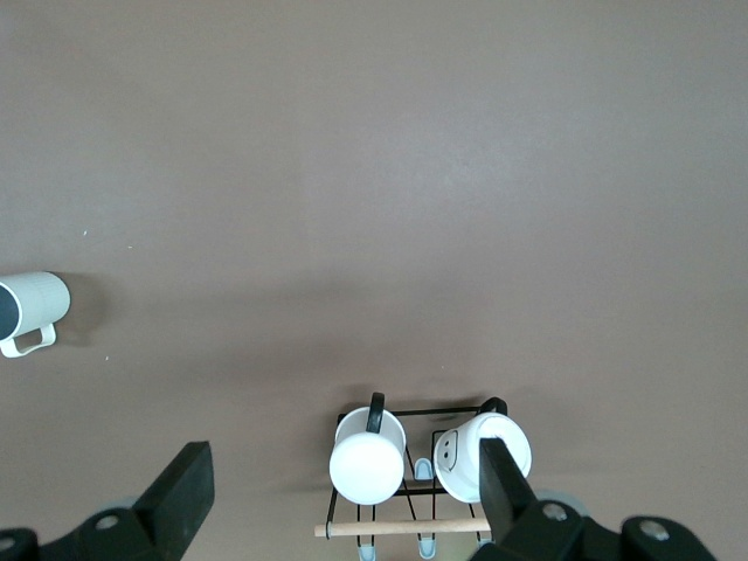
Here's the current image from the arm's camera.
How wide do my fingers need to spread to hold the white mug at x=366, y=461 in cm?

8.6cm.

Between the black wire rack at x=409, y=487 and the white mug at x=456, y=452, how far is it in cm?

12.8cm.

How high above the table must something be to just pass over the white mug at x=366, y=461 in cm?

14.5cm.

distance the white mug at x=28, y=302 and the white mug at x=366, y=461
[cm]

46.8cm.

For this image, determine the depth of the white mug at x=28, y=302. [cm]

56.7cm.

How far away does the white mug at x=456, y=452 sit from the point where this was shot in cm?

53.8cm.

